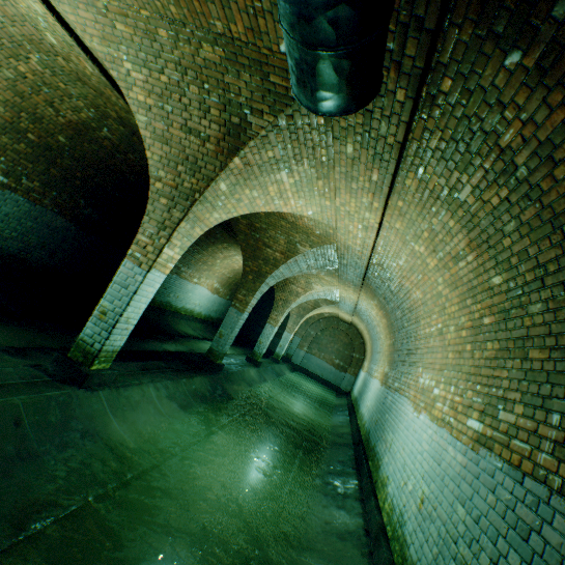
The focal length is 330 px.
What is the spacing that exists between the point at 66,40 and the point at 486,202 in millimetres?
6193

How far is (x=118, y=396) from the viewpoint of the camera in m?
5.29

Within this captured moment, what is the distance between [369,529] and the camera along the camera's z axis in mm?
4943

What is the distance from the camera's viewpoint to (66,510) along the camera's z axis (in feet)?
10.6

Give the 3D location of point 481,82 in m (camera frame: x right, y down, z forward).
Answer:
(1.47, -1.48, 2.32)

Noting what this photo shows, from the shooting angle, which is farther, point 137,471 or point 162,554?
point 137,471

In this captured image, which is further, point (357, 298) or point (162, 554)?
point (357, 298)

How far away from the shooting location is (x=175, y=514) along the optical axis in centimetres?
406

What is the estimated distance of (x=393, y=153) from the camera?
11.8 ft

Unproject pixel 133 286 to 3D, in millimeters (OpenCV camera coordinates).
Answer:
(-2196, 47, 5029)

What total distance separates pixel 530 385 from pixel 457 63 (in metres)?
2.57

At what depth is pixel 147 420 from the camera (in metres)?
5.50

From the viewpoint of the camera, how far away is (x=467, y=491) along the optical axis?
300 centimetres

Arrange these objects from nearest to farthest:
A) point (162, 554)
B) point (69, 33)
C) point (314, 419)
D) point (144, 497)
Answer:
1. point (162, 554)
2. point (144, 497)
3. point (69, 33)
4. point (314, 419)

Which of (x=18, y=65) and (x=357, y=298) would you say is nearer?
(x=18, y=65)

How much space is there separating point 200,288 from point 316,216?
12.4 meters

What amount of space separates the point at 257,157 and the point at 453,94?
2.65 m

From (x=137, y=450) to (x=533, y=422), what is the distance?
459 cm

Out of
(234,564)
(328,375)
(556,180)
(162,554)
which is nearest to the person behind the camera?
(556,180)

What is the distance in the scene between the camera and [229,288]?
834 inches

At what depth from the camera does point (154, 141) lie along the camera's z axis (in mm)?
4920

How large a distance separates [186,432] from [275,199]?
170 inches

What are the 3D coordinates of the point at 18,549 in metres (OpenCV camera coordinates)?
(-2.05, 2.08, 2.78)
